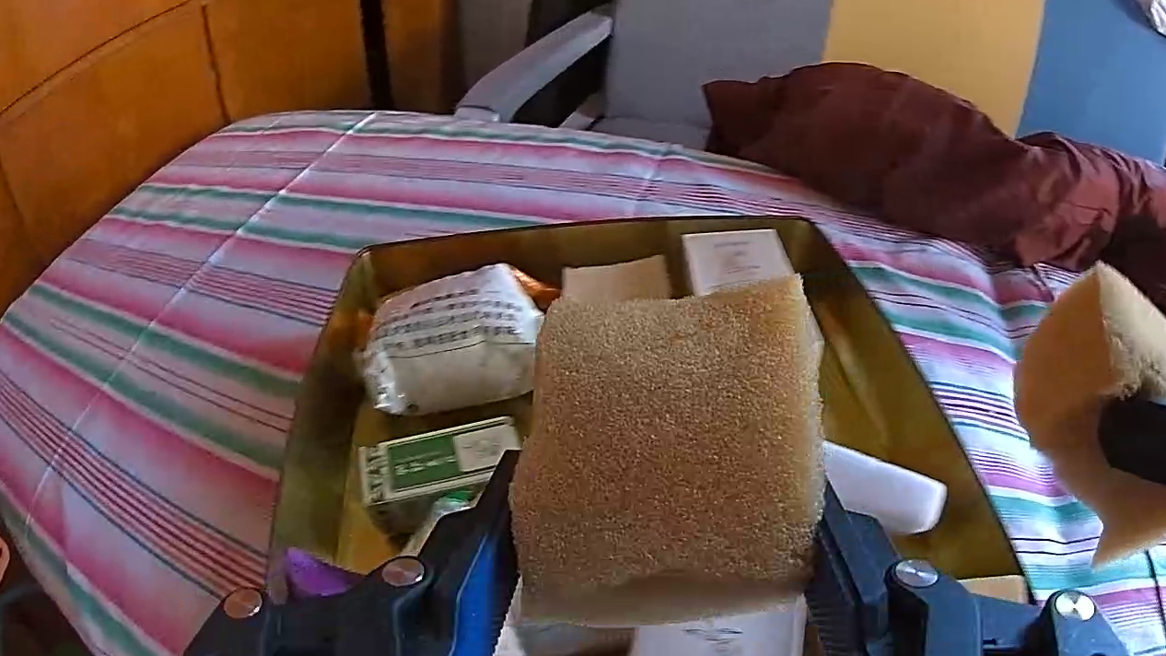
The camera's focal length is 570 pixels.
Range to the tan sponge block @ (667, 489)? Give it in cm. 9.0
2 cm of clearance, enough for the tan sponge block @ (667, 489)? no
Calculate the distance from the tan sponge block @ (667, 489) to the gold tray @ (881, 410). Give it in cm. 21.4
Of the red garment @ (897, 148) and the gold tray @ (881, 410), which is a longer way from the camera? red garment
